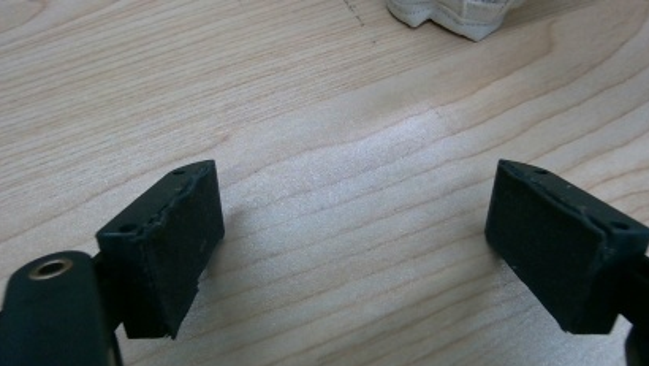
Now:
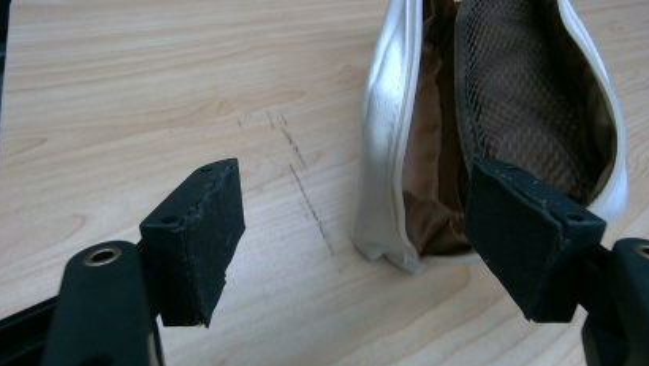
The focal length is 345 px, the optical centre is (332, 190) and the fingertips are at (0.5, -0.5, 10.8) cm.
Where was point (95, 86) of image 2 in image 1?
out of view
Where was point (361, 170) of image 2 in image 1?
out of view
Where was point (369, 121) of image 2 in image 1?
out of view
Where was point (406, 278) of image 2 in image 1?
[464, 46]
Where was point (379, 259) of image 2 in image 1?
[424, 24]
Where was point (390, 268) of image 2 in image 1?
[442, 35]
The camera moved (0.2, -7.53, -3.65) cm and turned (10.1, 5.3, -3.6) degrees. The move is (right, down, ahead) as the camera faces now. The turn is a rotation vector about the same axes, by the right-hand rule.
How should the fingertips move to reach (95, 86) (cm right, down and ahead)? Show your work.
In image 1: out of view, so can't triangulate
Estimated depth ≈ 23.1 cm
Right of the camera ≈ -16.1 cm
Down from the camera ≈ -7.1 cm
Offset = (right, down, depth) - fingertips = (-16.1, -7.1, 23.1) - (0.5, -0.5, 10.8) = (-16.6, -6.6, 12.3) cm
Between the fingers? no
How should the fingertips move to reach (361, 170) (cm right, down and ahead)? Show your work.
In image 1: out of view, so can't triangulate
Estimated depth ≈ 13.4 cm
Right of the camera = (x - centre x) * depth / focal length = (361 - 332) * 13.4 / 345 = 1.1 cm
Down from the camera = (y - centre y) * depth / focal length = (170 - 190) * 13.4 / 345 = -0.8 cm
Offset = (right, down, depth) - fingertips = (1.1, -0.8, 13.4) - (0.5, -0.5, 10.8) = (0.6, -0.3, 2.6) cm
Between the fingers? no
